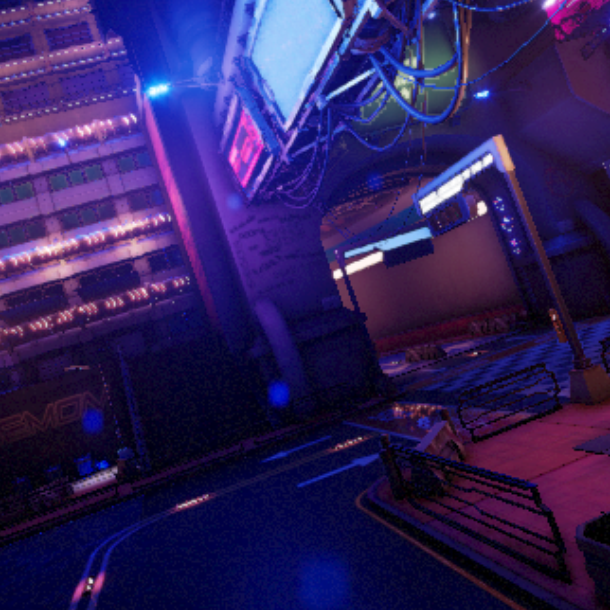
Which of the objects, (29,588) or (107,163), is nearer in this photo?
(29,588)

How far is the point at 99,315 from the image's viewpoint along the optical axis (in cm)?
4122

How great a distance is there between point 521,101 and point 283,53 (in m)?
20.2

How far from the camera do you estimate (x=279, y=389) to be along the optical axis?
97.6 ft

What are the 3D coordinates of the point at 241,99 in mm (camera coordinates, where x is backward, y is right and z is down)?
(-22906, -2518, -7946)

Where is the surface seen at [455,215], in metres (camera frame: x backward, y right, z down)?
(-19.44, 4.64, -2.87)

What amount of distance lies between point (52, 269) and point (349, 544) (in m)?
34.9

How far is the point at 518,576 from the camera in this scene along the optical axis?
8.49 meters

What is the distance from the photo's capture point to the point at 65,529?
72.8 feet

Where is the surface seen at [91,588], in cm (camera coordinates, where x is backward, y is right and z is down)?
(-1423, -511, 669)

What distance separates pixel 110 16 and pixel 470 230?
2706 centimetres

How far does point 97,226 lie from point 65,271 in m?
3.91

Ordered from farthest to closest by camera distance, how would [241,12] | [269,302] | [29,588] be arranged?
1. [269,302]
2. [241,12]
3. [29,588]

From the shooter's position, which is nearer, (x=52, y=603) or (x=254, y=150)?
(x=52, y=603)

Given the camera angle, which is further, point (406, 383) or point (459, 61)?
point (406, 383)

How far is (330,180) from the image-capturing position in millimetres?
32107

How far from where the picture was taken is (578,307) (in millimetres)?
34783

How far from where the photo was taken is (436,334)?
161ft

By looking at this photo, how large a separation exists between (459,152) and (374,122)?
22.9 ft

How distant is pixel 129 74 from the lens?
169ft

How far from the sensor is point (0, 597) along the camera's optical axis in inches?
625

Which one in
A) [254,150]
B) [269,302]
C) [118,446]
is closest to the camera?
[254,150]

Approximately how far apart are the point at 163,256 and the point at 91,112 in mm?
12096
